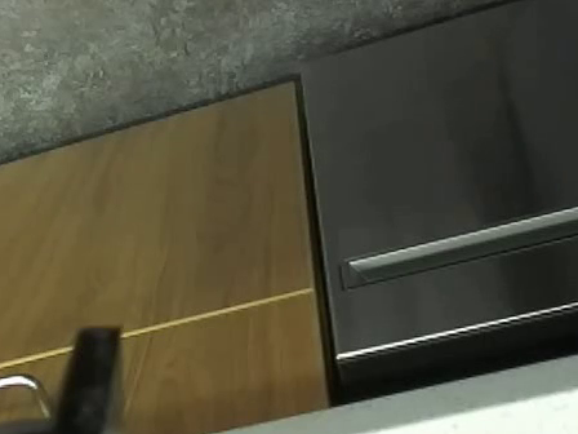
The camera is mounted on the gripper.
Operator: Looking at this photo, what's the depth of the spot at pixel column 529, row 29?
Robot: 1026 mm
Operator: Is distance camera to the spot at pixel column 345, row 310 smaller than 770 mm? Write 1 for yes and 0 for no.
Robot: 1
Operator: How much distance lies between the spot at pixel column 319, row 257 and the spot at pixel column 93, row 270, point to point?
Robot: 207 mm
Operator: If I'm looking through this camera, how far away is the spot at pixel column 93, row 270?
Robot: 797 mm
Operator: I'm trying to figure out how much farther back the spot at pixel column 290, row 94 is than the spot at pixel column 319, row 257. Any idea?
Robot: 435 mm
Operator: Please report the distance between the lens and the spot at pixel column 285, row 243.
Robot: 735 mm
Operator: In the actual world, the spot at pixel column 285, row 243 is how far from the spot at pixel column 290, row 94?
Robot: 448 mm
